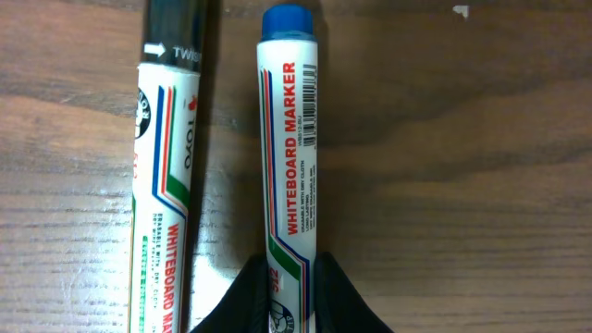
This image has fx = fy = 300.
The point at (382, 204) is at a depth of 99 mm.
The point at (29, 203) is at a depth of 92 mm.
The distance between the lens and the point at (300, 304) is 86 mm.
